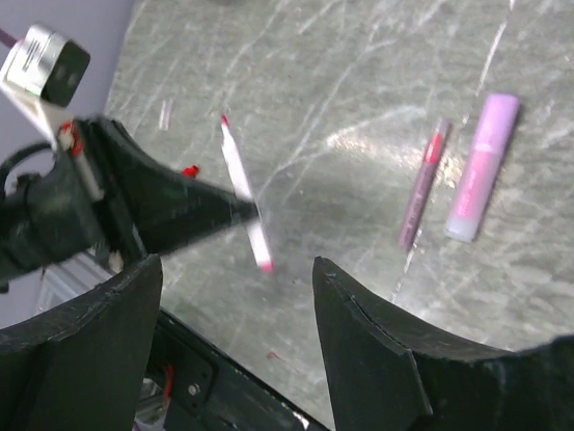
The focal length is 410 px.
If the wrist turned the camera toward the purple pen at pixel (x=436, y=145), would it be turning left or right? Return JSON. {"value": "right"}
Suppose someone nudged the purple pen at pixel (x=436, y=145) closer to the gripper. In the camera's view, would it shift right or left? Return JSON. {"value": "left"}
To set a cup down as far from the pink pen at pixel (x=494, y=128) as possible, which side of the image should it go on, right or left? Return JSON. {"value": "left"}
